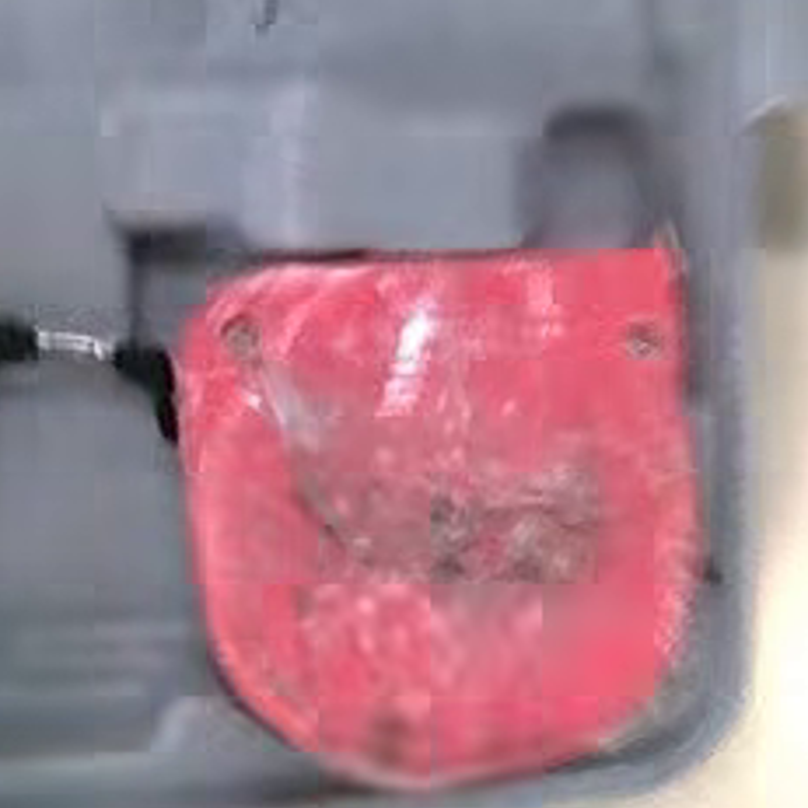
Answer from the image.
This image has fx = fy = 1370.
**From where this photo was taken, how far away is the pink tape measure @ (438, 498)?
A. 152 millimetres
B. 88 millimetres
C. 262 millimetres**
A

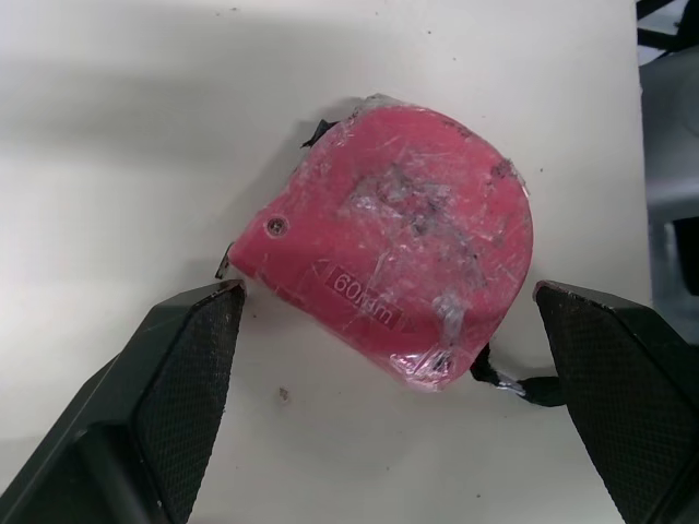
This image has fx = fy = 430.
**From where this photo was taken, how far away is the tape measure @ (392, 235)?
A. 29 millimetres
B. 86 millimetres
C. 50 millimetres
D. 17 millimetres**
B

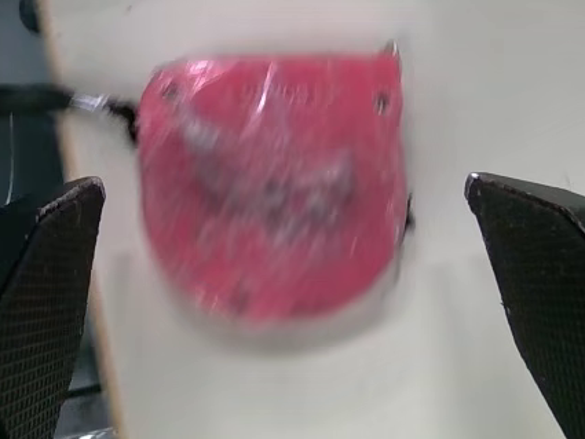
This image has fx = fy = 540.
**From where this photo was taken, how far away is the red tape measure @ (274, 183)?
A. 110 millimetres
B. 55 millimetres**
A

